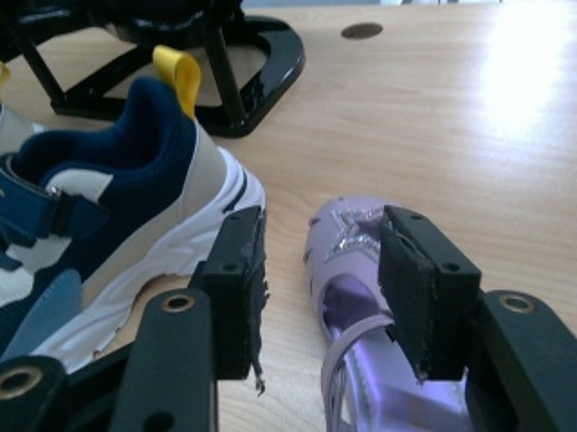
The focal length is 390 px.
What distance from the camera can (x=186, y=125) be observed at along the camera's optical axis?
0.692 feet

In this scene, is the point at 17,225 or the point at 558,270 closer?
the point at 17,225

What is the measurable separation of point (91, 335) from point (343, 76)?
1.046 ft

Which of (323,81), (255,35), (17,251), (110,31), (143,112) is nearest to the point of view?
(17,251)

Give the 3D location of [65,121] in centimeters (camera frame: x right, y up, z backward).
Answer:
(-24.8, 10.6, -43.4)

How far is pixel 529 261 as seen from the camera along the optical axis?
0.696 ft

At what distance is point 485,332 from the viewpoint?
6.7 centimetres

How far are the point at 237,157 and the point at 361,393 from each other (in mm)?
220

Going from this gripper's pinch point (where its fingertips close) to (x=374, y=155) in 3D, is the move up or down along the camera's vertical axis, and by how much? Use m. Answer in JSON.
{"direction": "up", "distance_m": 0.052}

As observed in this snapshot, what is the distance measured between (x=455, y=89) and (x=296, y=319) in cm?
25.5

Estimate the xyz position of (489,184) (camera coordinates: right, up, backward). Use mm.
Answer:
(132, 21, -257)

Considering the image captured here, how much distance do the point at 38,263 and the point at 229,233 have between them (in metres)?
0.144

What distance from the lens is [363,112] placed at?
0.342 meters

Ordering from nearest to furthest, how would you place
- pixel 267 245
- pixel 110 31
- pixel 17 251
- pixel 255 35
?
pixel 17 251 < pixel 267 245 < pixel 110 31 < pixel 255 35

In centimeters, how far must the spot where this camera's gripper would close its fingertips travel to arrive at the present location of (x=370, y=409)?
8.8

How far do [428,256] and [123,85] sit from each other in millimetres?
489

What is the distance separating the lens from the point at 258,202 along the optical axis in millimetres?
257

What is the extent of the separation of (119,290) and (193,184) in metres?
0.073

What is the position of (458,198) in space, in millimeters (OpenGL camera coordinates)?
(110, 11, -253)

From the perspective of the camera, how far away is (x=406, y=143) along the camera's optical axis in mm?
302

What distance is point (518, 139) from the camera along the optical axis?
0.925 feet

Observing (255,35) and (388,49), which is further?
(255,35)

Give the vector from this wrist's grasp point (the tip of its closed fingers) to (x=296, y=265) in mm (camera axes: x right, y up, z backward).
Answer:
(-4, -24, -126)

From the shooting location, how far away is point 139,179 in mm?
195

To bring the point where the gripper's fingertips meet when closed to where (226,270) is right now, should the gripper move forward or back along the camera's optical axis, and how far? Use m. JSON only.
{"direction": "back", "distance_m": 0.038}

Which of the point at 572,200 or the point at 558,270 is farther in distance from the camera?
the point at 572,200

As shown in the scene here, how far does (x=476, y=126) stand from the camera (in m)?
0.300
